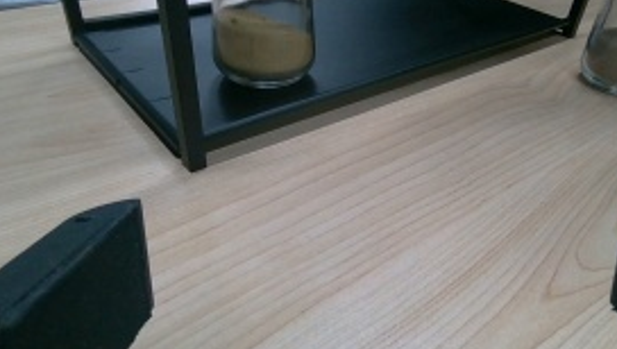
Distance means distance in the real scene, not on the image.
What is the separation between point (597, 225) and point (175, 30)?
243mm

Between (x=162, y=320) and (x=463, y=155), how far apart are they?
0.678 feet

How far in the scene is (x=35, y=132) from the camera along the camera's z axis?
32.4 cm

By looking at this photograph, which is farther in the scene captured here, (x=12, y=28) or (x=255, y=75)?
(x=12, y=28)

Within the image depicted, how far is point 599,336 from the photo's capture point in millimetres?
205

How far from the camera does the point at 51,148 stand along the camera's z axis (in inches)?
12.25

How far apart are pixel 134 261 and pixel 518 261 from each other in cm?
20.5

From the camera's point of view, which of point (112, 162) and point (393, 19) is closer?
point (112, 162)

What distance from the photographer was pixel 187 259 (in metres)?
0.239

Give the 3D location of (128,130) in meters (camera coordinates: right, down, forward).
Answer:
(-0.118, -0.029, 0.328)

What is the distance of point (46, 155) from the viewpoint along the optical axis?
1.002ft

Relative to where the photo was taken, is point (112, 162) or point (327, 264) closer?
point (327, 264)

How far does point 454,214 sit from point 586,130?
15.0 cm

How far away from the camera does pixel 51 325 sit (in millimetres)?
66

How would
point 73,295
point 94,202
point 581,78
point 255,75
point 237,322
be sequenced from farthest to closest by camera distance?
point 581,78 > point 255,75 > point 94,202 > point 237,322 > point 73,295

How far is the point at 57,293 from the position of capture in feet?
0.222

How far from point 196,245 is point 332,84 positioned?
0.546 ft

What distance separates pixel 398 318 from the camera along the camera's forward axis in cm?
21.2

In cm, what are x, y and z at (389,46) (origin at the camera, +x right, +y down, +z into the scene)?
(6.9, -10.8, 41.8)

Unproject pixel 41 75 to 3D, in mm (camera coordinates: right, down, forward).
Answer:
(-203, -75, 385)

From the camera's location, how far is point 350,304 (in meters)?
0.218

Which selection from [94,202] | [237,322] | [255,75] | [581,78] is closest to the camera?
[237,322]

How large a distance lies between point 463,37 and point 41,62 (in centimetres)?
35.8
